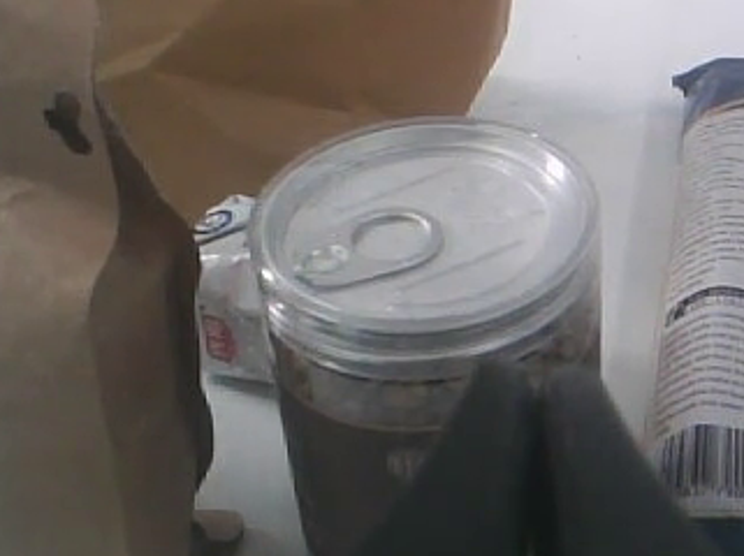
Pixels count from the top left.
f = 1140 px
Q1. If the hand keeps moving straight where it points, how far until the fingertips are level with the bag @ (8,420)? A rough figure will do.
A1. 4 in

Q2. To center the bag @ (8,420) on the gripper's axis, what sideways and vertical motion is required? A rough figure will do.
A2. left by 4 in / down by 3 in

